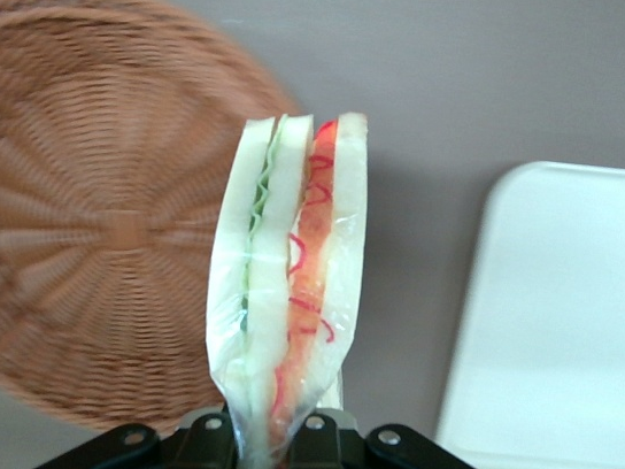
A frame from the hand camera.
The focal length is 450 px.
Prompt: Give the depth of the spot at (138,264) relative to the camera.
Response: 33.2 cm

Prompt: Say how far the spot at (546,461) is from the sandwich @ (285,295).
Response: 36.1 cm

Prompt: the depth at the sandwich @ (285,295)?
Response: 12.9 cm

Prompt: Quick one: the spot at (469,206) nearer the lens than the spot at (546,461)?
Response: yep

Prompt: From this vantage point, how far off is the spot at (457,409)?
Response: 36.0 cm

